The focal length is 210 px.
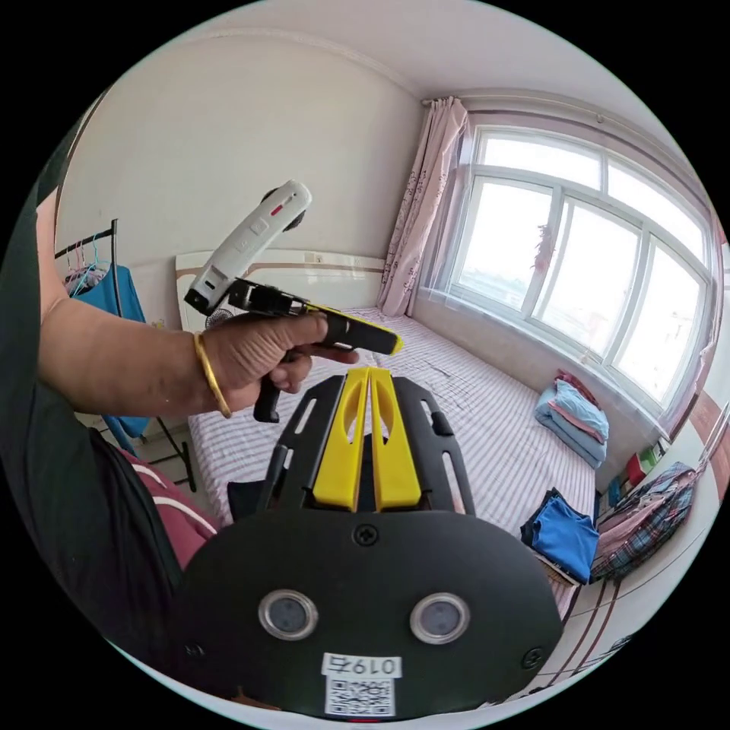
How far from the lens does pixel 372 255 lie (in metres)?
2.02

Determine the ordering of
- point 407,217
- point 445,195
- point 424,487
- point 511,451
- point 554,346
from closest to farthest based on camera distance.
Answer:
1. point 424,487
2. point 511,451
3. point 554,346
4. point 445,195
5. point 407,217

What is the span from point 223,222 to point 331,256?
0.95 meters

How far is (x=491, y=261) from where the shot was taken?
1.58 metres

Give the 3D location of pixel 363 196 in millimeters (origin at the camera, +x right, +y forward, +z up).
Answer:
(-40, 1557, 1581)

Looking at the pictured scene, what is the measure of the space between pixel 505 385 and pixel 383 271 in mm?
1628

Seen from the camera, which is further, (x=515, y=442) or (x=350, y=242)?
(x=350, y=242)

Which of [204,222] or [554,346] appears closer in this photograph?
[204,222]

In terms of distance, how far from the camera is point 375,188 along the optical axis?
1.56 m

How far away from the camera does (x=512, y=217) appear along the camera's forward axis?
1294 mm

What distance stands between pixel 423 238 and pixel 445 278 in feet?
1.50

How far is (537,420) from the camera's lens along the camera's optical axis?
1.08 m

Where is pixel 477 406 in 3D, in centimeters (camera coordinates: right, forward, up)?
(64.6, 115.3, -20.4)

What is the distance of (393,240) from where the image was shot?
6.380 feet

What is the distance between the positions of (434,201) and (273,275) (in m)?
1.53

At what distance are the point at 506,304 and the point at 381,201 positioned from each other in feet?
4.99

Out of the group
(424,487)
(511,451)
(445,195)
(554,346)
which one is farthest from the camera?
(445,195)

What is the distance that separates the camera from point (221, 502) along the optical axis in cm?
54.0

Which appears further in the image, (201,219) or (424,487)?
(201,219)

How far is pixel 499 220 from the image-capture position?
4.555ft

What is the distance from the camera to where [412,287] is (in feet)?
6.73

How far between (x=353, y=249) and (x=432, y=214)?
804 millimetres

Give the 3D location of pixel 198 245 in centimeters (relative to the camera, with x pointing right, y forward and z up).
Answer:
(-120.3, 107.3, 89.0)
